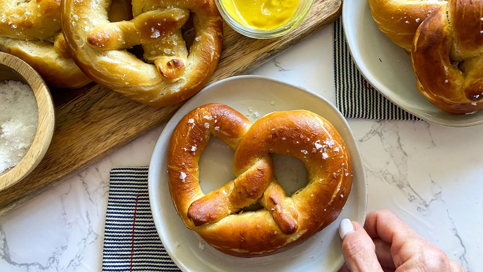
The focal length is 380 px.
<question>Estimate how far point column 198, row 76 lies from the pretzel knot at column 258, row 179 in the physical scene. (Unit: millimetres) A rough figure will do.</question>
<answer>86 mm</answer>
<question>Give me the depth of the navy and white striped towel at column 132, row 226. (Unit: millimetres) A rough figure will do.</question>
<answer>307 mm</answer>
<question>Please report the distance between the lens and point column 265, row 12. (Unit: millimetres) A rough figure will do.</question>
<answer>277 mm</answer>
